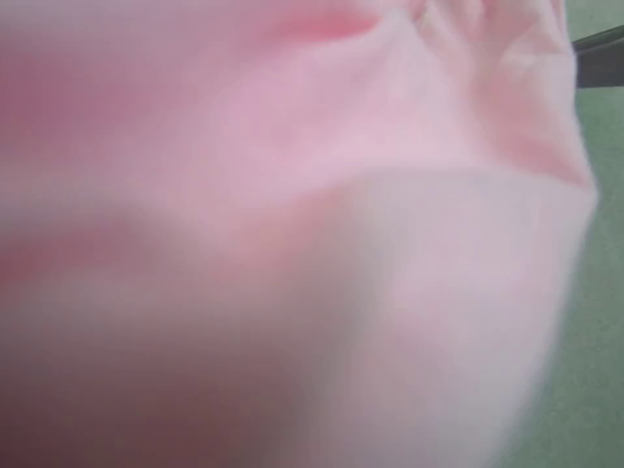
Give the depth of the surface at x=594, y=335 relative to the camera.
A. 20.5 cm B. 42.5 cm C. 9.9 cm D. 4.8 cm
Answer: A
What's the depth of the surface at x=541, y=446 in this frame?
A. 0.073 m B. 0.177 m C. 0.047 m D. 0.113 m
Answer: B
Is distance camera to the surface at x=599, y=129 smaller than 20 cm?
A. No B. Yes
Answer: A
